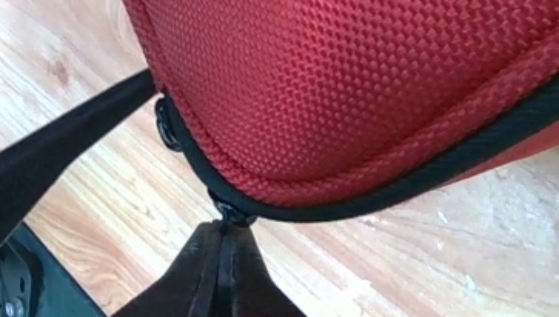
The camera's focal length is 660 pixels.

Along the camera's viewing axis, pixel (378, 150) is 10 cm out.
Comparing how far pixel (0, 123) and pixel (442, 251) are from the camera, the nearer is pixel (442, 251).
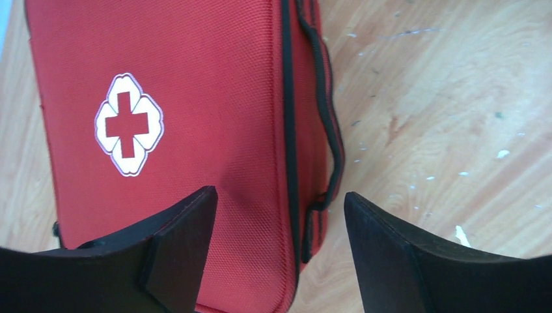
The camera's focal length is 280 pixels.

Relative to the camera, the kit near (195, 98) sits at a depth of 16 cm.
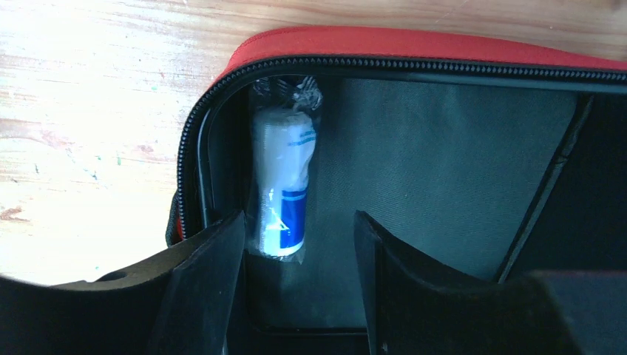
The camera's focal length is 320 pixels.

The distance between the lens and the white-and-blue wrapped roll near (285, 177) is 17 cm.
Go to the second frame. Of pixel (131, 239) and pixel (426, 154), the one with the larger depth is pixel (426, 154).
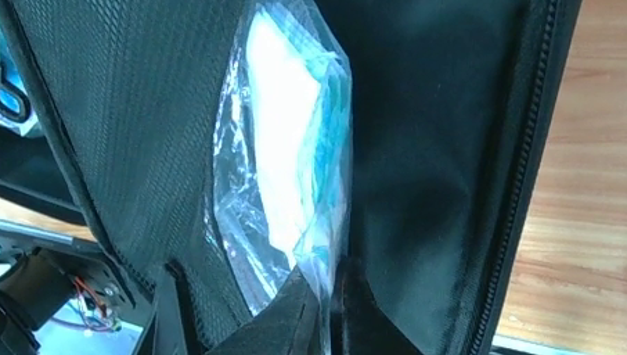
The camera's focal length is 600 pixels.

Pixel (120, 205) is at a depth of 29 cm.
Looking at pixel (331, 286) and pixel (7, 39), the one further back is pixel (7, 39).
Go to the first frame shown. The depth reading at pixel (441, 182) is 10 cm.
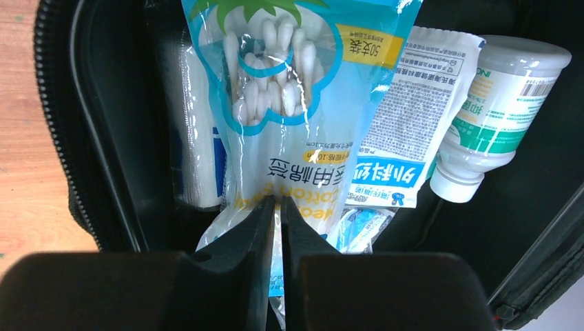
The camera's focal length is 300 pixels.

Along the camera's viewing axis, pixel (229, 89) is 12 cm out.
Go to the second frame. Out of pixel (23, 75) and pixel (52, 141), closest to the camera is pixel (52, 141).
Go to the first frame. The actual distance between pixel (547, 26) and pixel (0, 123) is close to 41 cm.
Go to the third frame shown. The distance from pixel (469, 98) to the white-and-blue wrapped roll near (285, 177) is 12 cm.
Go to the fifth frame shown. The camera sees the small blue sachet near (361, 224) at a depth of 21 cm.
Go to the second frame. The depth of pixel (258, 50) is 14 cm.
